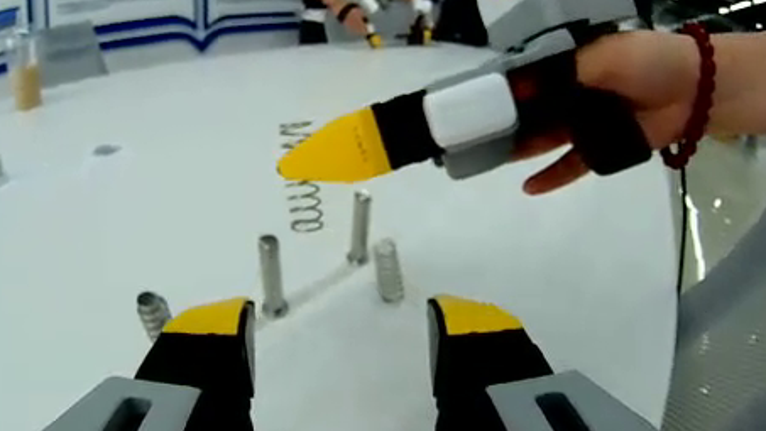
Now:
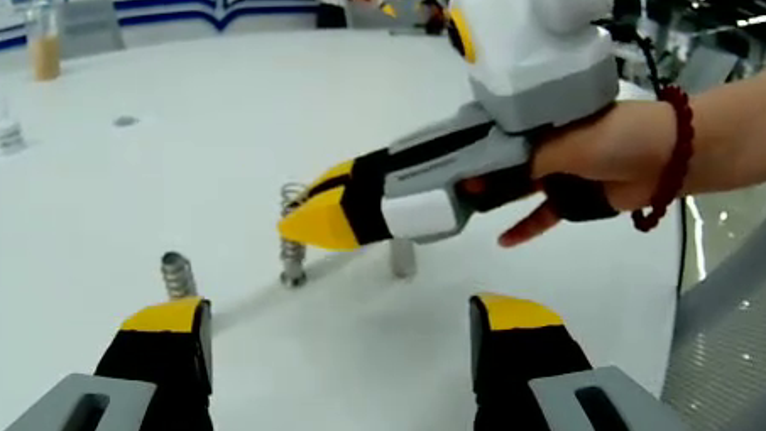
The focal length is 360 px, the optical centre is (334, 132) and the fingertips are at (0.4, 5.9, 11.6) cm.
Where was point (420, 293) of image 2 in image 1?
[406, 314]
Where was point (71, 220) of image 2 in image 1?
[54, 256]
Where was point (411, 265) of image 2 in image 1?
[397, 290]
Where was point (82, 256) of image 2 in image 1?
[65, 293]
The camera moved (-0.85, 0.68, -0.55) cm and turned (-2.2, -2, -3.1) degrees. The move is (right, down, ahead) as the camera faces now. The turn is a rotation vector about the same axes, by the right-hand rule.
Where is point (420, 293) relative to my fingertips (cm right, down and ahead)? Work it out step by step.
Match in image 1: (406, 314)
Lens distortion: too large to triangulate
Estimated depth ≈ 21.4 cm
Right of the camera ≈ 5.6 cm
Down from the camera ≈ 10.5 cm
Offset = (right, down, depth) − fingertips = (5.6, 10.5, 21.4) − (0.4, 5.9, 11.6) = (5.2, 4.6, 9.8) cm
Is that point where the fingertips would close? no
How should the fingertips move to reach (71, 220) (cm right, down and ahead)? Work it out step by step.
Match in image 1: (54, 256)
Lens distortion: too large to triangulate
Estimated depth ≈ 23.7 cm
Right of the camera ≈ -22.1 cm
Down from the camera ≈ 7.4 cm
Offset = (right, down, depth) − fingertips = (-22.1, 7.4, 23.7) − (0.4, 5.9, 11.6) = (-22.5, 1.5, 12.1) cm
Is that point where the fingertips would close? no
